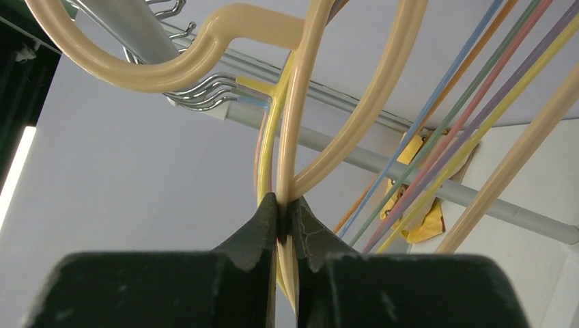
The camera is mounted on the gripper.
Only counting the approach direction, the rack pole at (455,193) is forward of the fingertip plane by 4.2 inches.
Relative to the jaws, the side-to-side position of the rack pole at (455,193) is 7.6 inches to the right.
